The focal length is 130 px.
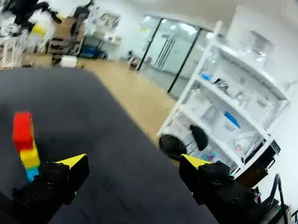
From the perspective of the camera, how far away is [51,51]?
2537 millimetres

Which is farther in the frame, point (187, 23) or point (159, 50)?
point (159, 50)

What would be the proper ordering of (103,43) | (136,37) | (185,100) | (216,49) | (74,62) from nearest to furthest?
(216,49), (185,100), (74,62), (103,43), (136,37)

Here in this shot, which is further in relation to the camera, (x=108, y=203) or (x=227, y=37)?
(x=227, y=37)

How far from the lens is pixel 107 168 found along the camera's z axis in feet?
0.894

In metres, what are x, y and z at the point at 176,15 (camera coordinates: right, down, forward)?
(0.931, -2.952, 3.032)

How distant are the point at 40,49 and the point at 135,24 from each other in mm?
3432

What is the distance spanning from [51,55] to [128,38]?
2.879 m

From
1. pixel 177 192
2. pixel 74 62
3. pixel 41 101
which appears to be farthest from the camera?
pixel 74 62

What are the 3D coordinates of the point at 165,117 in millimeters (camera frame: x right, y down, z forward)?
(306, 113, 2382)

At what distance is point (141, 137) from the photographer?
42.8cm

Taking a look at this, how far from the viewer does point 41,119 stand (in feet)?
0.883

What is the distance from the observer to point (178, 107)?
5.055 ft

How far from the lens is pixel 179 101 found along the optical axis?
1529 millimetres

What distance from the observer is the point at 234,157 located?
1083 millimetres

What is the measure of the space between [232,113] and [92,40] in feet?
13.695

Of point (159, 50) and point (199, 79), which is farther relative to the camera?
point (159, 50)

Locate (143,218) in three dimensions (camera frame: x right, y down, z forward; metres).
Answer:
(-0.006, 0.229, 0.200)

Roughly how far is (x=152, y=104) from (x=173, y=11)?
10.331 feet

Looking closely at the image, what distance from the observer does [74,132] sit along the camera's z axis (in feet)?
1.007

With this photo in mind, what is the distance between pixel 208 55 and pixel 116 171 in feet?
4.829

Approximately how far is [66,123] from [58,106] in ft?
0.295

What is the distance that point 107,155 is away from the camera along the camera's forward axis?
30.3 centimetres
